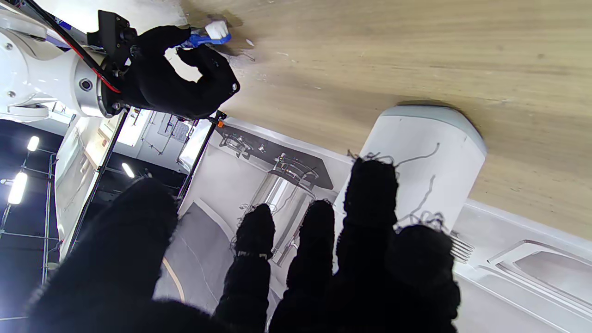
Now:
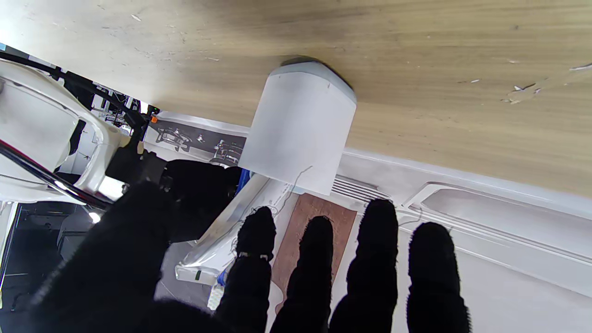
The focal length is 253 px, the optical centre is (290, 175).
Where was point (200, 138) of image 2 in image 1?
[261, 148]
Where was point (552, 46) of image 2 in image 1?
out of view
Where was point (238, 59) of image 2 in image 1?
[345, 91]
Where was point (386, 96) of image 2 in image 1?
[527, 154]
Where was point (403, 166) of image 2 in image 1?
[494, 216]
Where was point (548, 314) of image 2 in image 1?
out of view
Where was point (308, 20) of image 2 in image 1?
[474, 70]
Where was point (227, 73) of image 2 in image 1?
[323, 100]
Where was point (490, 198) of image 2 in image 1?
out of view
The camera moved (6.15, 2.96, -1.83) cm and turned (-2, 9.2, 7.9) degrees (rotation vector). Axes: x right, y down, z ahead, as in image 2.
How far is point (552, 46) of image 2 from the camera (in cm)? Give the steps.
Match in image 1: out of view, so can't triangulate
Estimated depth: about 13.2 cm
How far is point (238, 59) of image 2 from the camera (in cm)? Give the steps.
Match in image 1: (345, 91)
Lens distortion: small
Corrected for the turn = (345, 91) rotated by (2, -9.2, -7.9) degrees = (292, 79)
Shift in x = 292 - 238 = 54 px
Pixels from centre = 292 - 290 = 2 px
Depth = (focal length * move right - pixels from centre * move ahead) / shift = (253 * 6.15 - 2 * (-1.83)) / 54 = (1555.95 - (-3.66)) / 54 = 1559.61 / 54 = 28.9 cm
